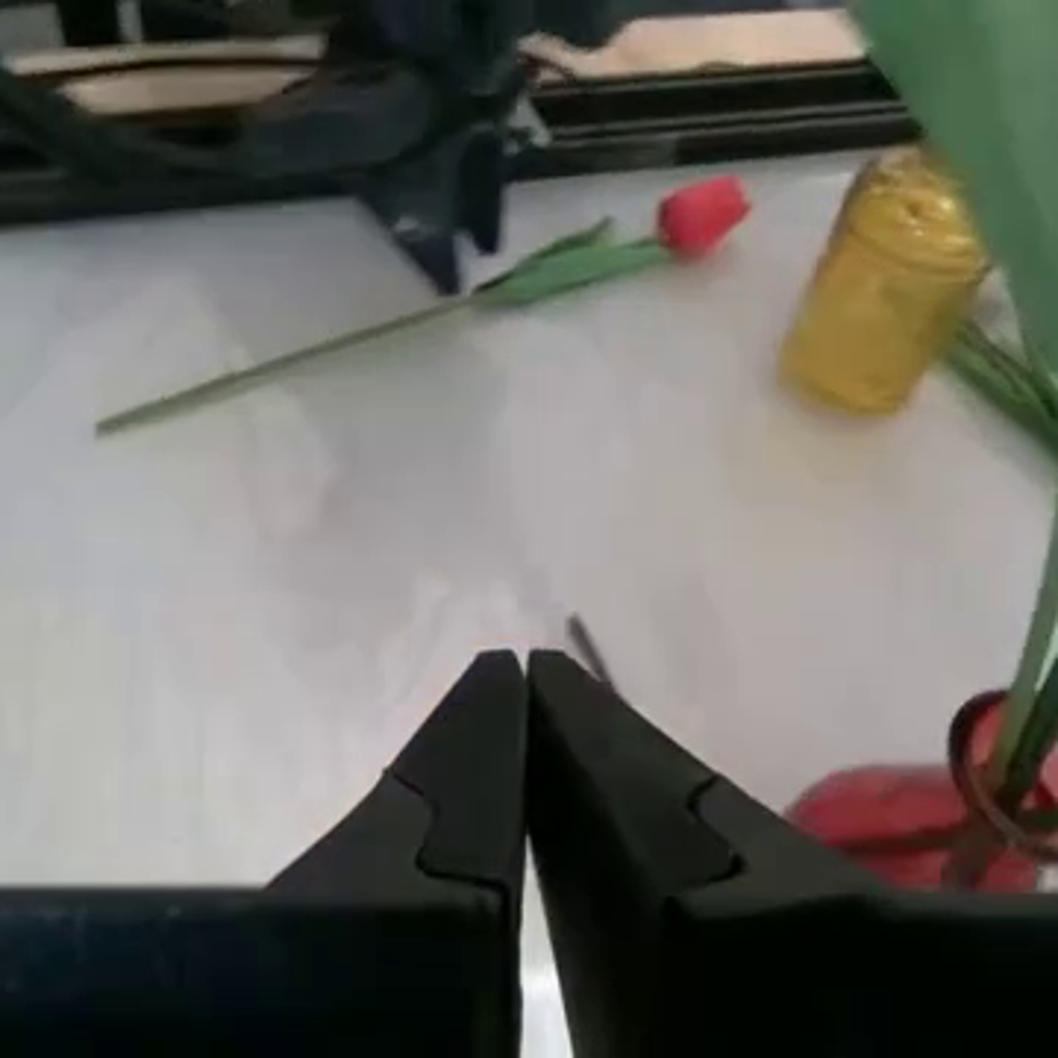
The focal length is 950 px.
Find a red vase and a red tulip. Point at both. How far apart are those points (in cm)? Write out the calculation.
Red vase: pixel (883, 809), depth ~ 25.8 cm
Red tulip: pixel (706, 207), depth ~ 47.3 cm
Offset in the image plane ~ 24.0 cm
Depth offset = 47.3 - 25.8 = 21.5 cm
Straight-line distance = sqrt(offset in the image plane**2 + depth offset**2) = sqrt(24.0**2 + 21.5**2) = 32.2 cm
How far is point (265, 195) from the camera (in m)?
0.49
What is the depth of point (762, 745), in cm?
32.6
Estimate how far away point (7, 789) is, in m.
0.30
